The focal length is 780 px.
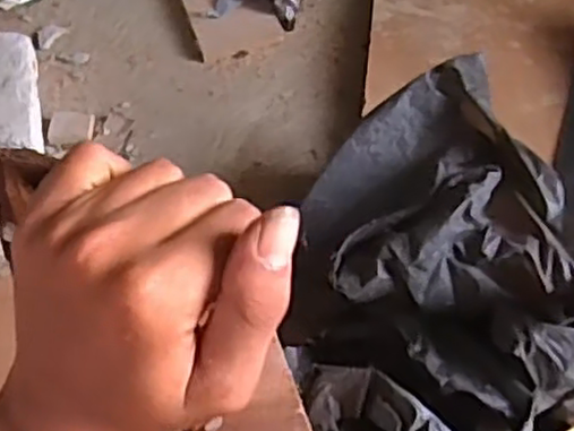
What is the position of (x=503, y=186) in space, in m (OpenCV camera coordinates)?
(0.206, -0.030, 0.777)

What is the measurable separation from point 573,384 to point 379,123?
313 millimetres

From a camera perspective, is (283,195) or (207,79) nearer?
(283,195)

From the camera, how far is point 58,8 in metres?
1.07

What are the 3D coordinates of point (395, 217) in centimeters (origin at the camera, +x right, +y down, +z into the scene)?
(9.8, 0.1, 73.0)

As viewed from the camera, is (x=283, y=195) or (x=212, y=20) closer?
(x=283, y=195)

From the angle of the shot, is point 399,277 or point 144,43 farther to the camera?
point 144,43

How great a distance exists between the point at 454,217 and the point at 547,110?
342 mm

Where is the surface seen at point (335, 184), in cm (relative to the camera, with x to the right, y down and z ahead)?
(4.8, -3.2, 81.2)

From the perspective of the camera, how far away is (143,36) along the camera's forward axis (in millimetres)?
1049

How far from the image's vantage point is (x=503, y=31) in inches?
40.27

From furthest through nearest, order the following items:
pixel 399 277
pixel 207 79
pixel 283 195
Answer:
pixel 207 79 → pixel 283 195 → pixel 399 277

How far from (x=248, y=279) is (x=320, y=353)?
0.51 metres

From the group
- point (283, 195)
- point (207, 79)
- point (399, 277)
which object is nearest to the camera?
point (399, 277)

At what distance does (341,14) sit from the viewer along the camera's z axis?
3.512 feet

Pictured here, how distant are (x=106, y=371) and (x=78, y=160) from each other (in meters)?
0.07

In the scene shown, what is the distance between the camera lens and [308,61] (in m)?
1.03

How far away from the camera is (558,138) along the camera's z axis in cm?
97.0

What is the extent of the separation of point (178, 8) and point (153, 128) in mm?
207

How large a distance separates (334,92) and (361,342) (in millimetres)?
397

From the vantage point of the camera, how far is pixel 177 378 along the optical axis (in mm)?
240

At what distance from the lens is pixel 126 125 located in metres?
0.94

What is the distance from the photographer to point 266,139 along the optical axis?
3.130ft
